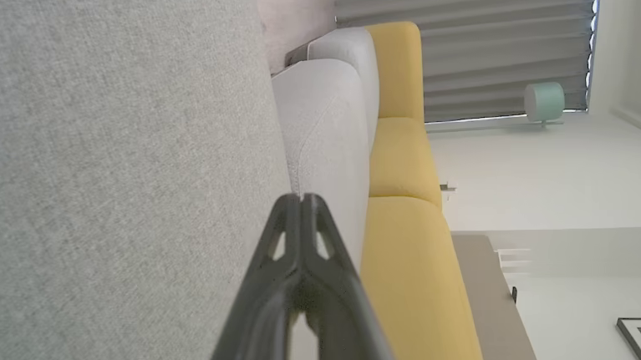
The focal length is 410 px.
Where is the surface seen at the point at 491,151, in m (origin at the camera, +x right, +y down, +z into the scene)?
(1.205, -0.202, 2.931)

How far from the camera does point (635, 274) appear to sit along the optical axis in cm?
195.5

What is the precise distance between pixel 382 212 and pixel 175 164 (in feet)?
4.84

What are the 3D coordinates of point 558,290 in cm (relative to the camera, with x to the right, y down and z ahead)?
(109.0, 50.6, 191.1)

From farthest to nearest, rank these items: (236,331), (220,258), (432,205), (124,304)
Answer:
1. (432,205)
2. (220,258)
3. (124,304)
4. (236,331)

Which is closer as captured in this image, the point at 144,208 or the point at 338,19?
the point at 144,208

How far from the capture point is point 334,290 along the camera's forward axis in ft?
0.24

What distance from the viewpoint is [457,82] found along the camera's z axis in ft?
11.70

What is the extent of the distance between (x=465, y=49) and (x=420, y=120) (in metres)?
1.07

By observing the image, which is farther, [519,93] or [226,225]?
[519,93]

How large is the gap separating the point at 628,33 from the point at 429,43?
4.810 feet

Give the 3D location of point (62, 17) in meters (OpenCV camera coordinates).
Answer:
(-0.094, -0.060, 0.141)

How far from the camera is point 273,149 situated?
1.251 feet

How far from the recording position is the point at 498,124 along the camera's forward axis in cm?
348.3

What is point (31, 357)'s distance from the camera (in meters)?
0.12

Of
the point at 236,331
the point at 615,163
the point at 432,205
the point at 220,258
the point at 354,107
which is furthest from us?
the point at 615,163

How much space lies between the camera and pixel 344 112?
1.06 metres

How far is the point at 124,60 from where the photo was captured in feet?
0.56

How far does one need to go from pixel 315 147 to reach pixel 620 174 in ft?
7.77

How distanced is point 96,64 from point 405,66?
9.132ft

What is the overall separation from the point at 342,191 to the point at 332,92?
0.32 m

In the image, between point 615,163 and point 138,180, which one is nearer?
point 138,180

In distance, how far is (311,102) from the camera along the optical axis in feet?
2.94
